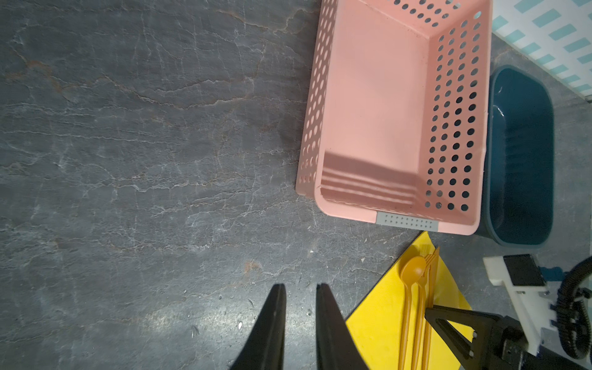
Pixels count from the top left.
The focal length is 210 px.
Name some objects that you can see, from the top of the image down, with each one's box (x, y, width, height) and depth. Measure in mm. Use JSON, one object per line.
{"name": "pink plastic basket", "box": [296, 0, 196, 235], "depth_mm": 304}
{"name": "dark blue plastic bin", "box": [477, 66, 77, 182], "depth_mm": 357}
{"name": "yellow cloth", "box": [346, 232, 127, 138], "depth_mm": 281}
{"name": "wooden spoon", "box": [398, 256, 28, 114], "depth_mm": 295}

